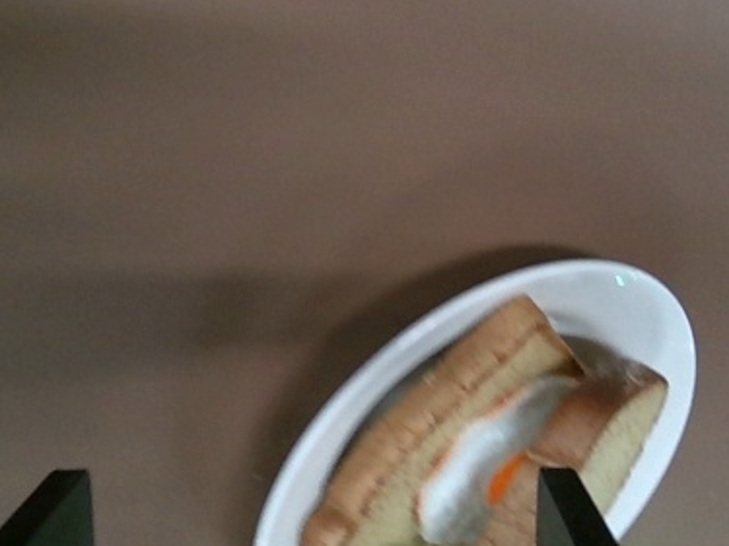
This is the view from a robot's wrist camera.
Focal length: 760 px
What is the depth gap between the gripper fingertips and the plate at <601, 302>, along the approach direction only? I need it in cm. about 14.7 centimetres
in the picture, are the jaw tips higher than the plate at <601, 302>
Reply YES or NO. NO
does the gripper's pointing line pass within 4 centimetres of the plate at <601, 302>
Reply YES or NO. NO
